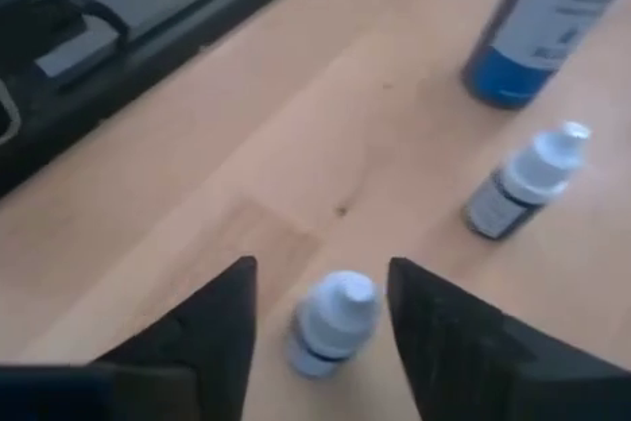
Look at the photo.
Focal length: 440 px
Q1. What's the camera's distance to the white cap seen at <542, 166> (inches)? Digits only.
A1. 4.8

Q2. Figure out whether the white cap seen at <542, 166> lies left or right of the hand.
A2. right

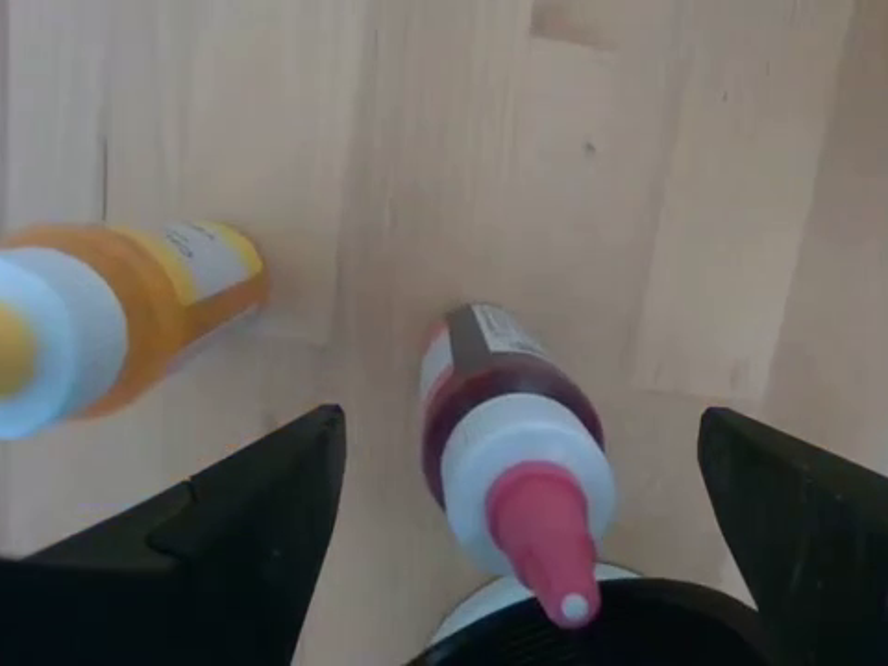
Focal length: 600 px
Q3. What's the camera's distance to the bottle seen at <41, 326> (inches)? Digits only.
A3. 3.1

Q4. Figure out whether the bottle seen at <41, 326> lies left or right of the hand.
A4. left

